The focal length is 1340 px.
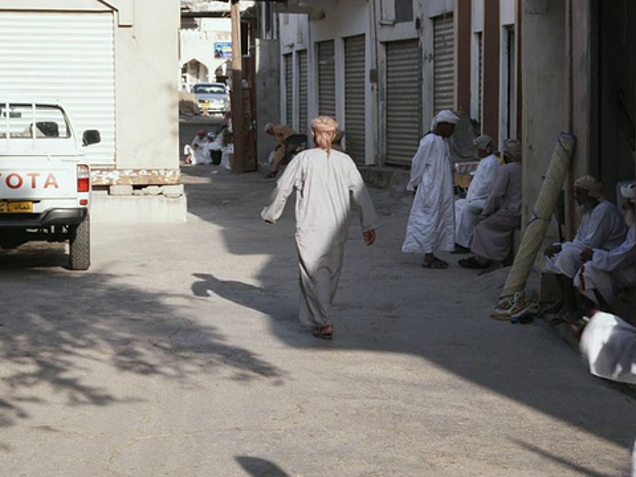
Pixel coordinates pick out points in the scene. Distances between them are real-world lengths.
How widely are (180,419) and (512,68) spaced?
1120cm

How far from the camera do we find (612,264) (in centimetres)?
908

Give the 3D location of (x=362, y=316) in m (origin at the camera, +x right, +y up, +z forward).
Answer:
(0.36, -0.63, 10.86)

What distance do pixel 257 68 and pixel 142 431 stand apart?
2756 cm

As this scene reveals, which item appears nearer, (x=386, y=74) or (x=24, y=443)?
(x=24, y=443)

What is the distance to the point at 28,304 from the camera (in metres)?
11.1

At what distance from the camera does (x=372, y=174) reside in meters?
24.2

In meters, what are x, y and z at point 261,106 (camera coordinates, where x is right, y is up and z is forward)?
(-1.42, 3.34, 33.87)

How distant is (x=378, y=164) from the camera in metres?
24.9

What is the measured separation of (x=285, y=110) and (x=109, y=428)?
87.2 feet

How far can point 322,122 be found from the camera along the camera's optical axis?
9.91m

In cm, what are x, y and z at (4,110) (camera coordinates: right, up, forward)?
(-327, 133, 1405)

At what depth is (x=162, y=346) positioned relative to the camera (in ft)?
30.5

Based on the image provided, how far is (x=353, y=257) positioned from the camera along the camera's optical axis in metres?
14.6

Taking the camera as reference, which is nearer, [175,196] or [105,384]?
[105,384]

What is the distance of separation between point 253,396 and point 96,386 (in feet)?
3.23

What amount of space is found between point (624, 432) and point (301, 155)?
386 centimetres

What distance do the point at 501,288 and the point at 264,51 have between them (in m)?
22.4

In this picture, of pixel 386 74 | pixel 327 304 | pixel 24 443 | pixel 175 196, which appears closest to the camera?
pixel 24 443

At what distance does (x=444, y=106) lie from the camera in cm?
2104

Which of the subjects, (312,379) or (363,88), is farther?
(363,88)

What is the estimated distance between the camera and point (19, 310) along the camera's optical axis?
10.8 m

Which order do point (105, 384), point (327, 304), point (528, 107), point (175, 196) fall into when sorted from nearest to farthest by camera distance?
point (105, 384), point (327, 304), point (528, 107), point (175, 196)
